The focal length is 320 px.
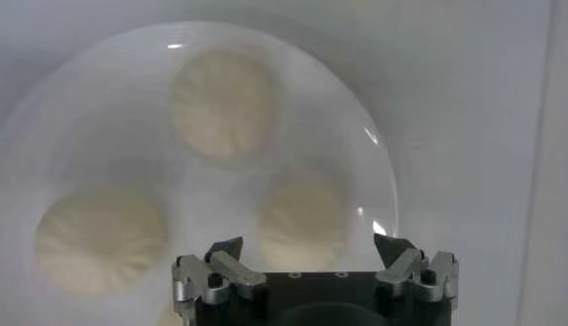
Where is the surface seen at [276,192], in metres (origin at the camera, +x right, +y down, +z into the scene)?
(-0.006, 0.025, 0.275)

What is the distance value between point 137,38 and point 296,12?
131 mm

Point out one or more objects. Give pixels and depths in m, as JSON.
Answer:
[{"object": "bun", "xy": [304, 217], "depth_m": 0.280}]

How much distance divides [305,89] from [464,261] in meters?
0.24

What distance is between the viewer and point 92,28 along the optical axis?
25.0 cm

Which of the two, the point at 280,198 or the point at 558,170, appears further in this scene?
the point at 558,170

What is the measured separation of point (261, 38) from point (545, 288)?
15.42 inches

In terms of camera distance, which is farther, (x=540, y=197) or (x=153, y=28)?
(x=540, y=197)

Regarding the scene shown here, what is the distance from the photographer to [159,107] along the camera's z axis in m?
0.25

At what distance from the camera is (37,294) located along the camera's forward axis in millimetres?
235

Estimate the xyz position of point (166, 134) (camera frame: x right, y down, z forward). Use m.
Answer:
(-0.092, -0.022, 0.256)

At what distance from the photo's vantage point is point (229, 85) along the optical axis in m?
0.26

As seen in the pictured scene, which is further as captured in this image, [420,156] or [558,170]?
[558,170]

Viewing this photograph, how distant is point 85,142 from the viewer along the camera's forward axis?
24.1 centimetres

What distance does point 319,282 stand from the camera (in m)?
0.16

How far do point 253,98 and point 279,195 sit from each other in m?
0.08

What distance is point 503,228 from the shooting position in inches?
12.96

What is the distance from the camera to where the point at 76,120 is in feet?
0.77
